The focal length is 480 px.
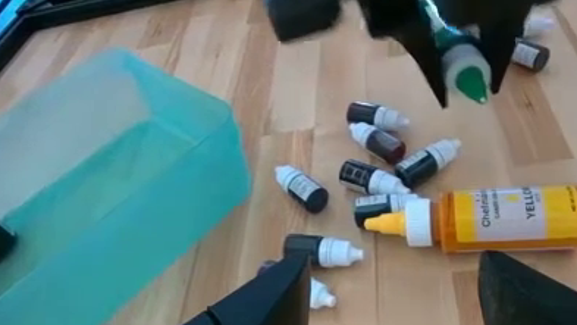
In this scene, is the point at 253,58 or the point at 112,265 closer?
the point at 112,265

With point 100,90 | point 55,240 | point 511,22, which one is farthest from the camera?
point 100,90

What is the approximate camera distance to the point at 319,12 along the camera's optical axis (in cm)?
21.3

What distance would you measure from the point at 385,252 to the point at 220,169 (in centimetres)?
12.0

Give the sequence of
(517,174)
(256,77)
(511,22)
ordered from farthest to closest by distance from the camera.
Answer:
(256,77)
(517,174)
(511,22)

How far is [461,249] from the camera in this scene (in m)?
0.253

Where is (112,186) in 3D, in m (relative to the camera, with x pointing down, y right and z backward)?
(0.020, -0.140, -0.405)

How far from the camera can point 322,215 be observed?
0.317m

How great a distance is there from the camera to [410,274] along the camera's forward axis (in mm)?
266

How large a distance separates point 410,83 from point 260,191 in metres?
0.153

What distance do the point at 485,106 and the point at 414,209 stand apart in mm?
131

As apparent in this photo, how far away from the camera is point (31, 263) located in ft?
1.203

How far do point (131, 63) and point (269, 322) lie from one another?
1.235ft

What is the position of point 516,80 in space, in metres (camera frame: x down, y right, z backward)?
(-0.064, 0.177, -0.353)

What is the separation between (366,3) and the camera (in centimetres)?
21.9

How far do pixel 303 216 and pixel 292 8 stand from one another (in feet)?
0.494

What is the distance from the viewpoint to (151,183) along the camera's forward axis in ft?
0.948

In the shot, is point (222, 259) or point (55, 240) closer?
point (222, 259)

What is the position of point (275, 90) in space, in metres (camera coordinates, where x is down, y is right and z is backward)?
(-0.064, -0.010, -0.437)

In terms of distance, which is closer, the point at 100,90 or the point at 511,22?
the point at 511,22

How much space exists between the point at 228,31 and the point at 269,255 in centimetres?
31.3

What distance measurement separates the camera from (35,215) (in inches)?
16.04

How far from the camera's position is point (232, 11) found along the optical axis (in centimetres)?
57.5
